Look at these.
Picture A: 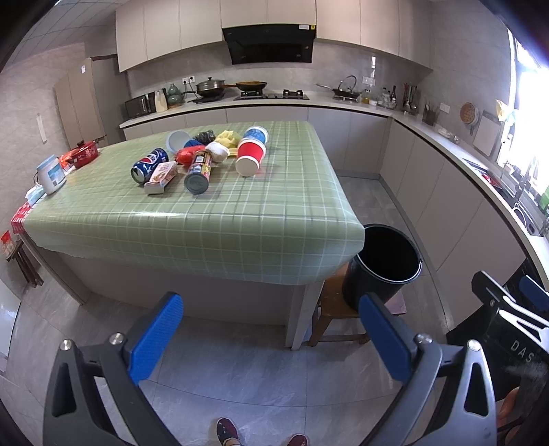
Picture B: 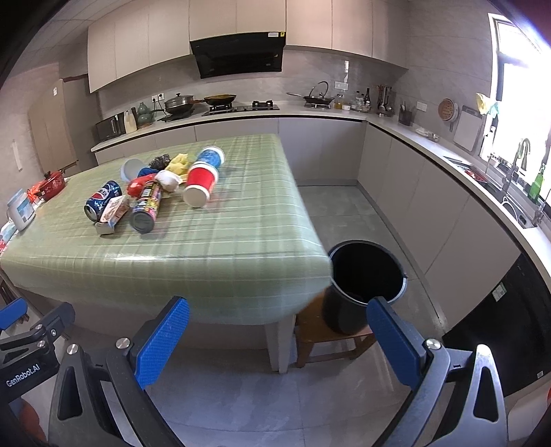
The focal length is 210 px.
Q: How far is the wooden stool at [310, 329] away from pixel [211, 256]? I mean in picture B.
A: 0.483 m.
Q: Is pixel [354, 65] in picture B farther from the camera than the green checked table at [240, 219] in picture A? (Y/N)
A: Y.
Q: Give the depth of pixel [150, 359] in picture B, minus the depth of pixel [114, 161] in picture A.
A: -0.577 m.
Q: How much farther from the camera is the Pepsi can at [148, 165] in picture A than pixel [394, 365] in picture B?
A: 0.371 m.
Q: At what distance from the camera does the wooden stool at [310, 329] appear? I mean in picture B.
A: 0.638 m.
